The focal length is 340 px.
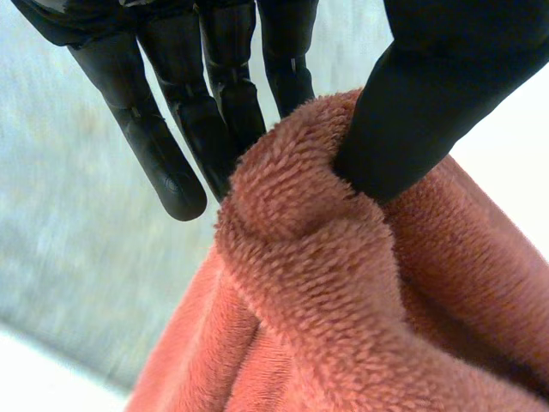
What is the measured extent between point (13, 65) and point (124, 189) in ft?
0.793

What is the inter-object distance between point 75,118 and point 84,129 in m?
0.022

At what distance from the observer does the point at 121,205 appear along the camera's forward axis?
0.577m

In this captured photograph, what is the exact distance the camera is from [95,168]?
1.838 ft

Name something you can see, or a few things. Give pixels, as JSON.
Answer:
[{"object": "orange cloth", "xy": [326, 284]}]

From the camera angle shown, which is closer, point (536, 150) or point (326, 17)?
point (536, 150)

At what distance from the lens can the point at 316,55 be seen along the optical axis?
0.609m

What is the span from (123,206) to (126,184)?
0.039m

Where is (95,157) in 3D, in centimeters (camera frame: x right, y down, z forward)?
(-29.9, -8.5, 55.7)

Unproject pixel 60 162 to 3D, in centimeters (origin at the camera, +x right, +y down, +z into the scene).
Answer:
(-35.3, -7.6, 54.9)

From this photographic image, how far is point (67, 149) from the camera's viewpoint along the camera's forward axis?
0.547 metres

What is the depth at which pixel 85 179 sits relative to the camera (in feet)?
1.845

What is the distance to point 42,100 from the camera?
1.728ft

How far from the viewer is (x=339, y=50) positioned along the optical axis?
0.616 metres

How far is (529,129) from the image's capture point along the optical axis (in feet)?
1.069

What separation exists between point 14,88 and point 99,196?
0.201 metres

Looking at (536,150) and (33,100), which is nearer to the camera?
(536,150)
